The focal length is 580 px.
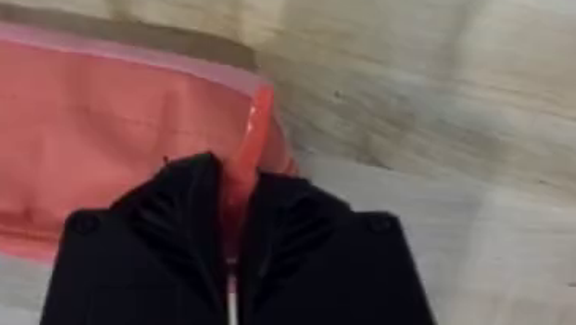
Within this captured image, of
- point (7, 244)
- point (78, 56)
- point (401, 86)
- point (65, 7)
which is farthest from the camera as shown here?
point (401, 86)

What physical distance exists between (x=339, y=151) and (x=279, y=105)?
0.128 feet

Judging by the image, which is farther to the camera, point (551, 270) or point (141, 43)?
point (551, 270)

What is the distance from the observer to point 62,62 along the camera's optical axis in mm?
220

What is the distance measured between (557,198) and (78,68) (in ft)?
0.803

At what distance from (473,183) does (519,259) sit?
0.056 meters

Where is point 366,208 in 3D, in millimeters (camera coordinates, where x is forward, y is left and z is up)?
(310, -40, -24)

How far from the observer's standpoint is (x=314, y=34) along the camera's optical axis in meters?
0.269

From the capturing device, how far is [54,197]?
0.203 metres

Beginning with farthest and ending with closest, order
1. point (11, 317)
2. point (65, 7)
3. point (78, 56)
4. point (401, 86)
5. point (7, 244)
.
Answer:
point (11, 317), point (401, 86), point (65, 7), point (78, 56), point (7, 244)

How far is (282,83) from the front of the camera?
278 mm

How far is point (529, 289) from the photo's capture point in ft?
1.105

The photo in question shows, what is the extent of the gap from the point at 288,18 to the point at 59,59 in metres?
0.104

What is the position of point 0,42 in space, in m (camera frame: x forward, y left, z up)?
(0.222, 0.116, 0.049)

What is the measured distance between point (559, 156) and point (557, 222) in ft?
0.127

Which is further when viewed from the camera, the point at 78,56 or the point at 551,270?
the point at 551,270

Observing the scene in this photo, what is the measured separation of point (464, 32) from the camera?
0.273m

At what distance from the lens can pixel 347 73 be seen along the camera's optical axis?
27.8cm

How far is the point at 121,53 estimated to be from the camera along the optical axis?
0.738 feet

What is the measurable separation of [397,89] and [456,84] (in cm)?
2.7

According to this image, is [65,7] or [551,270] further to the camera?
[551,270]

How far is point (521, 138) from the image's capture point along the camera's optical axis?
297mm

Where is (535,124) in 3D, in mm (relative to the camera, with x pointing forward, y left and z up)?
(294, -119, 19)
